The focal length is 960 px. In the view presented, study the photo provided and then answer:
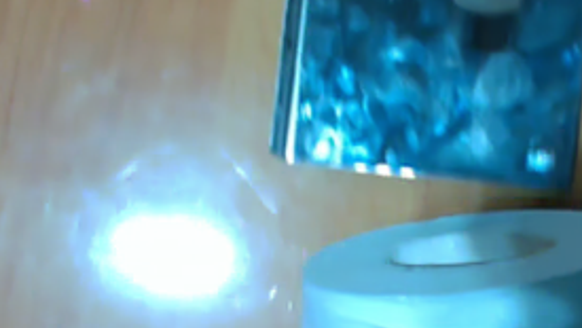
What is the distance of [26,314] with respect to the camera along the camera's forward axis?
1.034 feet

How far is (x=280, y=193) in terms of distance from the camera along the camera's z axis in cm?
31.6

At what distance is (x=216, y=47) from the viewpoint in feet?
1.053

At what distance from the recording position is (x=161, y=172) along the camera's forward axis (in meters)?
0.318

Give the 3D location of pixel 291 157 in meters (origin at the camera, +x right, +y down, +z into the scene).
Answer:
(0.000, -0.002, 0.316)

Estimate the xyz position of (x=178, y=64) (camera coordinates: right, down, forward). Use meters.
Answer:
(-0.037, -0.033, 0.321)

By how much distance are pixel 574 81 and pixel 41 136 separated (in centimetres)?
17.5

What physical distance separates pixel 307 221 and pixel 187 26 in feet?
0.247

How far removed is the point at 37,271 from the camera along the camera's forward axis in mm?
316

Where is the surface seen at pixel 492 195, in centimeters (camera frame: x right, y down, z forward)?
(6.7, 1.0, 31.4)

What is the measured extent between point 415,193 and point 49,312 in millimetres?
125

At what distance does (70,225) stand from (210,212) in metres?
0.045

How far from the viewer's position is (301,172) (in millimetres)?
317

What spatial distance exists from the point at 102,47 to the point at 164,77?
0.072 feet

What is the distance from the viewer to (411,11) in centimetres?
31.6

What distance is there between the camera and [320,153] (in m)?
0.315

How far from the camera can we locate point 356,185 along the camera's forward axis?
0.316 m

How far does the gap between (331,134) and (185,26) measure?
60 mm
